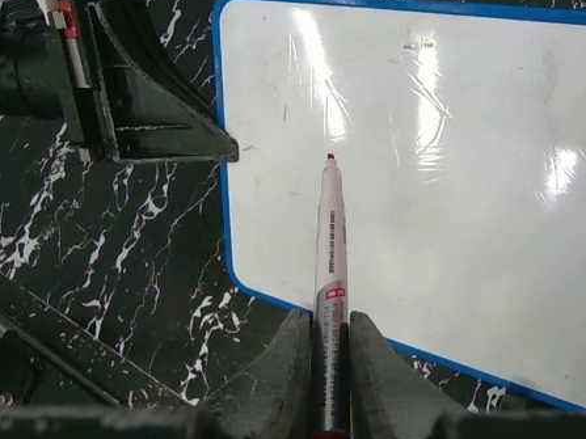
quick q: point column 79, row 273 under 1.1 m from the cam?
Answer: Yep.
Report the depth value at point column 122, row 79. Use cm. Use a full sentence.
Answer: The camera is separated from point column 122, row 79 by 34.0 cm.
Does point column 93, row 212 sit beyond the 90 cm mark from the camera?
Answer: Nope.
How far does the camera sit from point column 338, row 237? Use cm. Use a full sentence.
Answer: The distance between the lens and point column 338, row 237 is 17.0 cm.
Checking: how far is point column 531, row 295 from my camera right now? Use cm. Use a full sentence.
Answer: In camera coordinates, point column 531, row 295 has a depth of 27.2 cm.
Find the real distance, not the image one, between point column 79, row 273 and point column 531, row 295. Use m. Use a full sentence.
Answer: The straight-line distance between point column 79, row 273 and point column 531, row 295 is 0.414 m.
